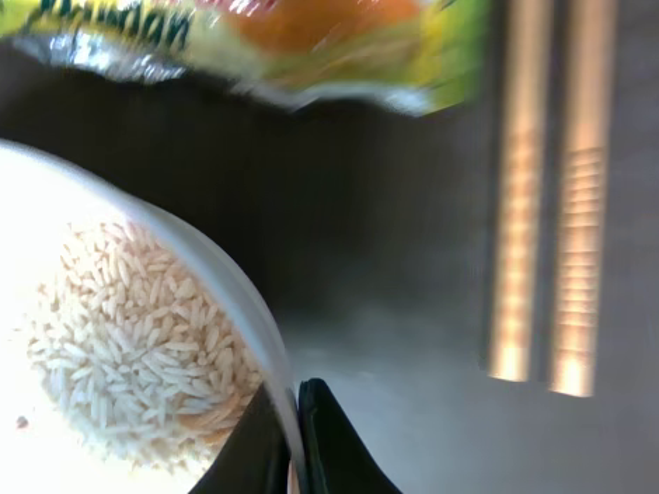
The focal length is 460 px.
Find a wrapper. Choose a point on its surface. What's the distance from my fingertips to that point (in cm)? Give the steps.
Where the fingertips would meet: pixel (283, 403), depth ≈ 9.5 cm
Wrapper: pixel (304, 45), depth ≈ 12.6 cm
Forward = object depth − fingertip depth = 12.6 − 9.5 = 3.1 cm
Right of the fingertips ≈ 0.6 cm
Down from the fingertips ≈ -8.8 cm
Total distance = √(forward² + right² + down²) = √(3.1² + 0.6² + (-8.8)²) = 9.3 cm
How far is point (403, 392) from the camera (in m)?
0.140
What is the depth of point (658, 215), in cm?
14.1
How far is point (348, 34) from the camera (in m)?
0.126
